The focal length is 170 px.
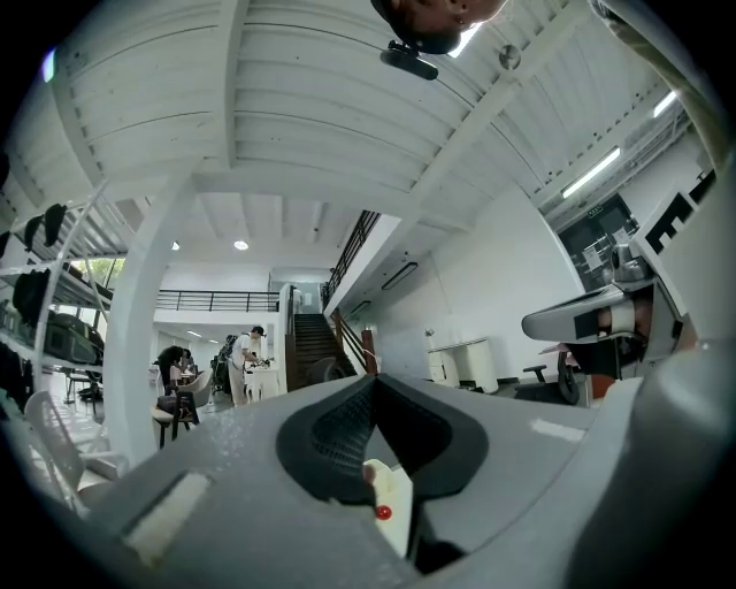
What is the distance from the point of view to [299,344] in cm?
424.8

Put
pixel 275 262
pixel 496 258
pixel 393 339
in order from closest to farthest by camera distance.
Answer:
pixel 496 258 → pixel 393 339 → pixel 275 262

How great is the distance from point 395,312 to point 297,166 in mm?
3866

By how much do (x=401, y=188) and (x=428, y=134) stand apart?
2.280ft

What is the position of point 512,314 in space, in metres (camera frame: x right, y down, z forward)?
(1.919, 0.349, 1.927)

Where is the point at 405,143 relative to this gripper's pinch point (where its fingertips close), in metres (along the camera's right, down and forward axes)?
(0.346, -1.479, 1.274)

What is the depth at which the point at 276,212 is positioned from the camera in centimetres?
434.5

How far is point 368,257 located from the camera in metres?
2.993

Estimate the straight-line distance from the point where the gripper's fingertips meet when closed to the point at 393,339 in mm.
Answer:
4665

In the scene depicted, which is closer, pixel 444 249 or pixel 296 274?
pixel 444 249

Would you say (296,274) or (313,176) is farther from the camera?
(296,274)

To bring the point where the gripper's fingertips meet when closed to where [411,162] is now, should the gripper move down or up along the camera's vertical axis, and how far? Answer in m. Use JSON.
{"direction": "up", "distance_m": 1.410}

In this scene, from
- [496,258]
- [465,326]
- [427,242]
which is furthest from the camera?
[427,242]

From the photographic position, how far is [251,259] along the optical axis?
5399mm

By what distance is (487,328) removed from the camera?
2.270m

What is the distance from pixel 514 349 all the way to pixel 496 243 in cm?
150.5

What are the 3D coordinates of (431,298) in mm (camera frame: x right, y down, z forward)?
(1267, 199, 3387)

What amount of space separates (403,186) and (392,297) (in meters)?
3.121

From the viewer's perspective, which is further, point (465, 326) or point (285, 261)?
point (285, 261)

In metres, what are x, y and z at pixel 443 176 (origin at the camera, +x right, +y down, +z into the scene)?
(0.800, -1.213, 1.598)

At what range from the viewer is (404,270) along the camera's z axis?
3203 millimetres

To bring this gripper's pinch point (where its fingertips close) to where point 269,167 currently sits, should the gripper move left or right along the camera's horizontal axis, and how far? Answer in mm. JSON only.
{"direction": "left", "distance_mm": 949}

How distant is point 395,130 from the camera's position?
1.259m

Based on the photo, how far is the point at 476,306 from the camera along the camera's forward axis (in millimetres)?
2466

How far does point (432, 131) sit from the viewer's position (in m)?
1.269

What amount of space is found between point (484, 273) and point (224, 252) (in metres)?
7.450

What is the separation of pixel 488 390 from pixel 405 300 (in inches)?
105.58
